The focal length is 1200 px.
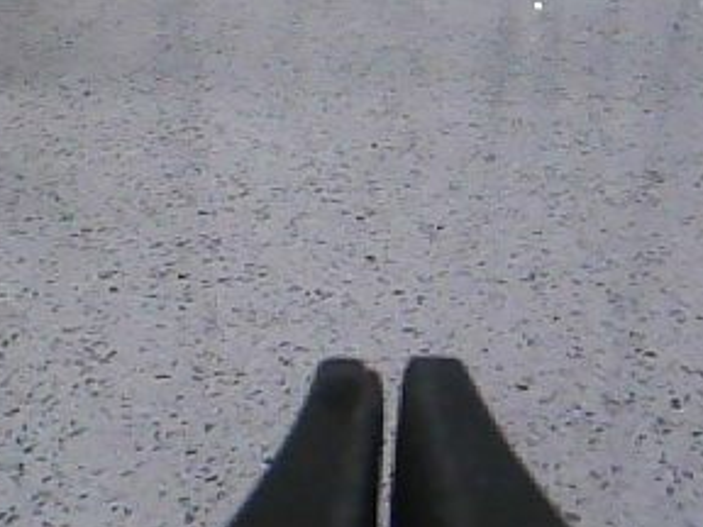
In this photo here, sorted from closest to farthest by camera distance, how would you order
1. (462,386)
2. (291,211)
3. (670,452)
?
1. (462,386)
2. (670,452)
3. (291,211)

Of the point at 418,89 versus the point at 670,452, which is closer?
the point at 670,452

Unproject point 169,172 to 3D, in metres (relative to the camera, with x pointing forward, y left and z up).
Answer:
(0.365, 0.055, 0.028)

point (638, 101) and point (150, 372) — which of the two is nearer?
point (150, 372)

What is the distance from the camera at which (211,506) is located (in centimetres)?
24.2

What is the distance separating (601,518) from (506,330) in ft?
0.208

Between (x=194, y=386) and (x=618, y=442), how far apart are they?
9.3cm

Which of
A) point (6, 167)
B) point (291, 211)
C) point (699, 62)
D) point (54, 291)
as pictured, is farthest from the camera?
point (699, 62)

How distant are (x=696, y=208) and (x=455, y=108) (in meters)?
0.096

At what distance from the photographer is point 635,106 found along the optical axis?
1.333 feet

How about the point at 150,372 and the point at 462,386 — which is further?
the point at 150,372

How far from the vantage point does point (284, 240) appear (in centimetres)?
33.0

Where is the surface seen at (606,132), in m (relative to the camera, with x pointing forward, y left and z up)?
(0.387, -0.083, 0.042)

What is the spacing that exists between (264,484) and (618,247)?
0.248 m

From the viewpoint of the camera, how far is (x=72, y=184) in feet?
1.178

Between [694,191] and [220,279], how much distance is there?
0.142m

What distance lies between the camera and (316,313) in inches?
11.75

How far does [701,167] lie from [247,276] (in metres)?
0.148

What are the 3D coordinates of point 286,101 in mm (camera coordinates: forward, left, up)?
(412, 22, 56)

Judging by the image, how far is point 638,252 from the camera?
32.2 cm

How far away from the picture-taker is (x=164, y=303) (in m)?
0.303

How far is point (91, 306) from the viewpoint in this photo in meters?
0.302

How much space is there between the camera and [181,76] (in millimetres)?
432
